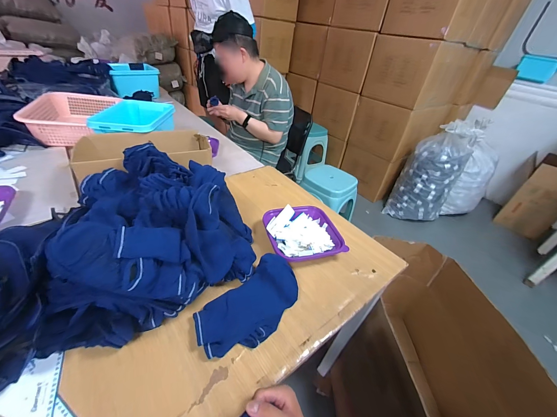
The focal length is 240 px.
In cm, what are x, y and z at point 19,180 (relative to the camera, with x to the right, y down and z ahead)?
(-74.7, -8.1, 69.1)

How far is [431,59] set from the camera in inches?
58.61

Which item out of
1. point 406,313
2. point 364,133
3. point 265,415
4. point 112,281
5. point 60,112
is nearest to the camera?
point 265,415

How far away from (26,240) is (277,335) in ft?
1.593

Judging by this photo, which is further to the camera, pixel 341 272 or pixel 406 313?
pixel 406 313

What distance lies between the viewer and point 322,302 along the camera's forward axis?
0.511 m

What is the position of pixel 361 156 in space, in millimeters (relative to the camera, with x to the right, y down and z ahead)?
(740, -464, 2143)

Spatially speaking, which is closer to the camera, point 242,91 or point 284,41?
point 242,91

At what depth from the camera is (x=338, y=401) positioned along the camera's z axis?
3.102ft

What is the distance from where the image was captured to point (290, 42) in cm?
223.1

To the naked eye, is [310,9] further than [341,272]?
Yes

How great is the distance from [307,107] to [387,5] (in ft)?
3.186

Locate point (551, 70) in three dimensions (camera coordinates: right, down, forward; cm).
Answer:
(204.2, -103.6, 179.6)

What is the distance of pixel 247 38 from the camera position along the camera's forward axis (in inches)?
45.30

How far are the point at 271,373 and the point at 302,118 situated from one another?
57.90 inches

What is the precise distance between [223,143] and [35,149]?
2.141ft

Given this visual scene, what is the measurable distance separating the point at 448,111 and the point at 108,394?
2.588 meters

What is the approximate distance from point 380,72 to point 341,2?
634 mm

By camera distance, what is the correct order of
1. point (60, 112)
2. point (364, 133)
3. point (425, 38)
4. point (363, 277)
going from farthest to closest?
point (364, 133) → point (425, 38) → point (60, 112) → point (363, 277)

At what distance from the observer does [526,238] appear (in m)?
2.010

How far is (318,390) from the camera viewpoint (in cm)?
99.2

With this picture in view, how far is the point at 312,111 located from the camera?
2.363 m

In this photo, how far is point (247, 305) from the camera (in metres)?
0.456
